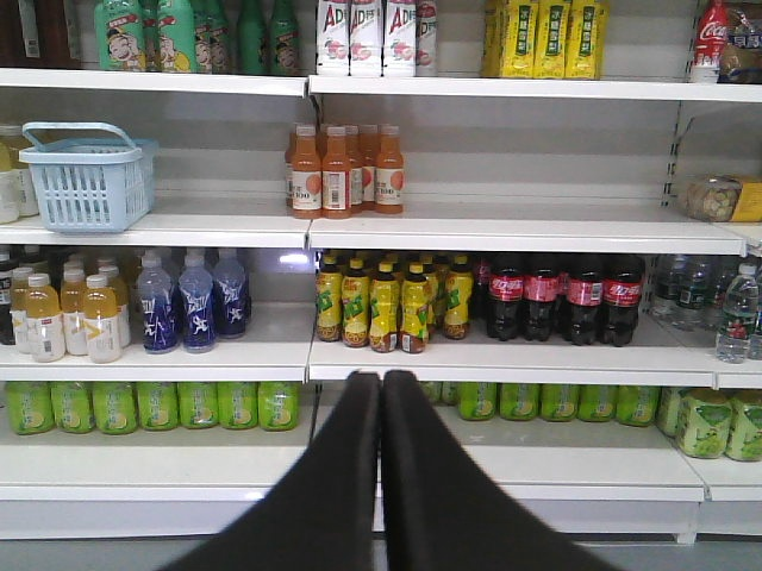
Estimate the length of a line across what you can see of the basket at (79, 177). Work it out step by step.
Real size ≈ 24.4 cm
Endpoints: (31, 177), (154, 177)
Size in pixels = 154 - 31 = 123 px
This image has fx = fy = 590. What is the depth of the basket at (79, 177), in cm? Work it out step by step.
Distance from the camera = focal length · real size / size in pixels = 590 · 24.4 / 123 = 117.0 cm
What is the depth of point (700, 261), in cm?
146.4
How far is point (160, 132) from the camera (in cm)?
144.1
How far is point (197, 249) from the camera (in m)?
1.277
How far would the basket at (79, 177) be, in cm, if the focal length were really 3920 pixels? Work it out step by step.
Distance from the camera = focal length · real size / size in pixels = 3920 · 24.4 / 123 = 777.6 cm
